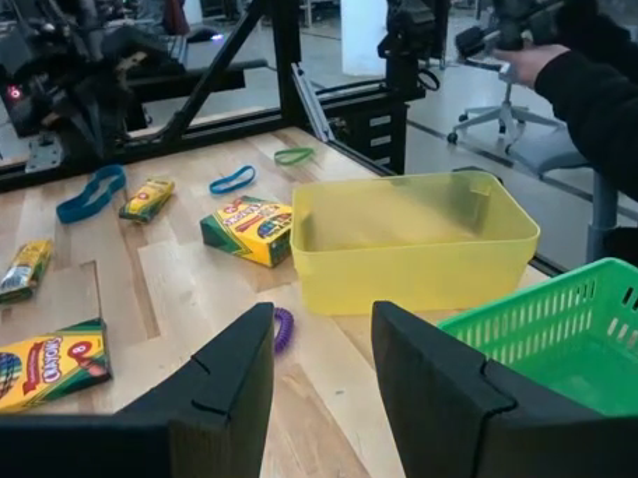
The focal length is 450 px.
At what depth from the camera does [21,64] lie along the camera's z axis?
40.1 cm

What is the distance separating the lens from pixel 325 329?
14.21 inches

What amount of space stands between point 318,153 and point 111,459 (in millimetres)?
679

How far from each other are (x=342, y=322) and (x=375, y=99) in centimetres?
61.2

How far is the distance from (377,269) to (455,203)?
155 millimetres

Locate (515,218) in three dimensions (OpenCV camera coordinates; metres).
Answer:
(0.159, -0.016, 0.381)

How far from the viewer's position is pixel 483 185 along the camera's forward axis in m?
0.438

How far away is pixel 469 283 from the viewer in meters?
0.358

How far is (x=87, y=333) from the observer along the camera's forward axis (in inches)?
13.87

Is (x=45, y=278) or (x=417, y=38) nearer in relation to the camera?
(x=45, y=278)

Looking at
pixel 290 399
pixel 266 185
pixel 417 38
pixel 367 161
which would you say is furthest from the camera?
pixel 417 38

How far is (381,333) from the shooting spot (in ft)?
0.327

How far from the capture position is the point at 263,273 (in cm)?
43.3

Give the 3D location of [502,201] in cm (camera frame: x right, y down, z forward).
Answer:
(15.9, -3.2, 40.7)

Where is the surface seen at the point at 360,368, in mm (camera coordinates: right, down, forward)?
(29, 92, 325)

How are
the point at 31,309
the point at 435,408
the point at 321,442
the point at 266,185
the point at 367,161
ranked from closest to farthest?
the point at 435,408
the point at 321,442
the point at 31,309
the point at 266,185
the point at 367,161

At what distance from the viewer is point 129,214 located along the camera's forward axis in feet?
1.713

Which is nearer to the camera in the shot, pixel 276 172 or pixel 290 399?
pixel 290 399

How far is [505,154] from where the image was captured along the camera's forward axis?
299.6cm

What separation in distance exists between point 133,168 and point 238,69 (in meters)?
0.458

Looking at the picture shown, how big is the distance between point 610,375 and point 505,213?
0.480ft

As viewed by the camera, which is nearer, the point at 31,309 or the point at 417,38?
the point at 31,309
